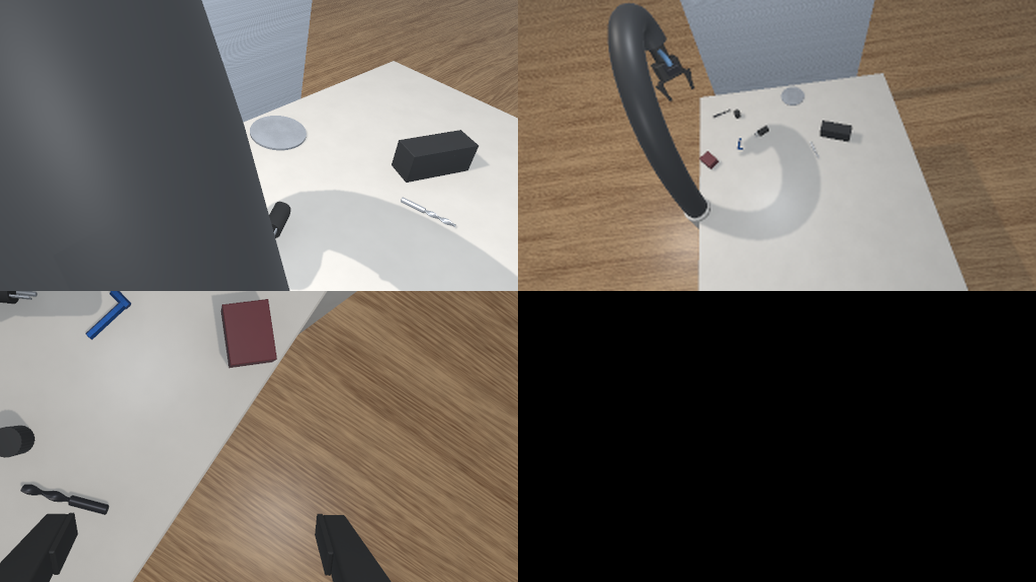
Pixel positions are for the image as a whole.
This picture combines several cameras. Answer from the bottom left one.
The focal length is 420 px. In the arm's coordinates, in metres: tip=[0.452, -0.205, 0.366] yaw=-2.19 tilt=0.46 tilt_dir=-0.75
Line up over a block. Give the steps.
Block: at (248, 333)
Spot straight below the gripper: (200, 443)
Offset right in the picture: about 0.040 m
Offset up in the picture: about 0.099 m
Picture right, in the arm's axes = (cos(yaw), sin(yaw)) = (cos(-2.19), sin(-2.19)) = (-0.580, -0.814)
Picture up, in the arm's axes = (-sin(yaw), cos(yaw)) = (0.814, -0.580)
Move = offset right * picture right + offset up * picture up = 0.040 * (-0.580, -0.814) + 0.099 * (0.814, -0.580) = (0.057, -0.090) m
New position = tip + move = (0.452, -0.205) + (0.057, -0.090) = (0.509, -0.295) m
Length of the move = sqrt(0.057^2 + (-0.090)^2) = 0.107 m
Lined up to begin with (within 0.02 m)? 0.107 >= 0.02, so no
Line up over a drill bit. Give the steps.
Drill bit: at (71, 500)
Spot straight below the gripper: (200, 443)
Offset right in the picture: about -0.113 m
Offset up in the picture: about -0.048 m
Picture right, in the arm's axes = (cos(yaw), sin(yaw)) = (cos(-2.19), sin(-2.19)) = (-0.580, -0.814)
Picture up, in the arm's axes = (-sin(yaw), cos(yaw)) = (0.814, -0.580)
Move = offset right * picture right + offset up * picture up = -0.113 * (-0.580, -0.814) + (-0.048) * (0.814, -0.580) = (0.026, 0.120) m
New position = tip + move = (0.452, -0.205) + (0.026, 0.120) = (0.478, -0.085) m
Length of the move = sqrt(0.026^2 + 0.120^2) = 0.123 m
Lined up to begin with (within 0.02 m)? 0.123 >= 0.02, so no
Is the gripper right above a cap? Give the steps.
Cap: at (12, 441)
Spot straight below the gripper: (200, 443)
Offset right in the picture: about -0.157 m
Offset up in the picture: about 0.005 m
Picture right, in the arm's axes = (cos(yaw), sin(yaw)) = (cos(-2.19), sin(-2.19)) = (-0.580, -0.814)
Picture up, in the arm's axes = (-sin(yaw), cos(yaw)) = (0.814, -0.580)
Move = offset right * picture right + offset up * picture up = -0.157 * (-0.580, -0.814) + 0.005 * (0.814, -0.580) = (0.095, 0.125) m
New position = tip + move = (0.452, -0.205) + (0.095, 0.125) = (0.547, -0.080) m
Length of the move = sqrt(0.095^2 + 0.125^2) = 0.157 m
Lined up (within 0.02 m)? 0.157 >= 0.02, so no
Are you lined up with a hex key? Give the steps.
Hex key: at (110, 314)
Spot straight below the gripper: (200, 443)
Offset right in the picture: about -0.084 m
Offset up in the picture: about 0.117 m
Picture right, in the arm's axes = (cos(yaw), sin(yaw)) = (cos(-2.19), sin(-2.19)) = (-0.580, -0.814)
Picture up, in the arm's axes = (-sin(yaw), cos(yaw)) = (0.814, -0.580)
Move = offset right * picture right + offset up * picture up = -0.084 * (-0.580, -0.814) + 0.117 * (0.814, -0.580) = (0.144, 0.001) m
New position = tip + move = (0.452, -0.205) + (0.144, 0.001) = (0.596, -0.204) m
Length of the move = sqrt(0.144^2 + 0.001^2) = 0.144 m
Lined up (within 0.02 m)? 0.144 >= 0.02, so no
